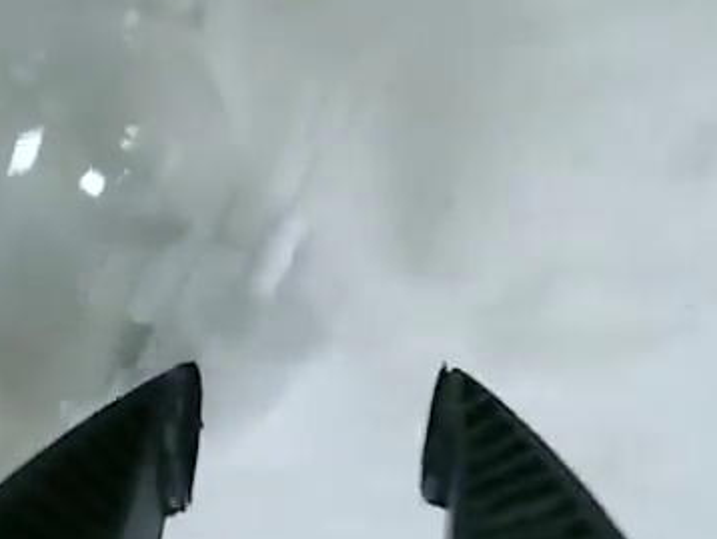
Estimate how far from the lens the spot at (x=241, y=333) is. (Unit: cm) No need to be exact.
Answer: 14 cm
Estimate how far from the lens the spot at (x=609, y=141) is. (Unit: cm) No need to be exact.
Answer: 13 cm
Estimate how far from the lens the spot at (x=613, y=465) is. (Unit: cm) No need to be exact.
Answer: 16 cm
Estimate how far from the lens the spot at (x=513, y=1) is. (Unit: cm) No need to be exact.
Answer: 12 cm
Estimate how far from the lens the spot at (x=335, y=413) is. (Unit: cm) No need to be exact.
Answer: 15 cm
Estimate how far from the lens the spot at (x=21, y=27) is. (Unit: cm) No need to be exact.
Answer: 12 cm
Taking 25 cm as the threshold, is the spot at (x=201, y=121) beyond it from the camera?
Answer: no
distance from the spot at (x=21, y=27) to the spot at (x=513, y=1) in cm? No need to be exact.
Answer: 7 cm
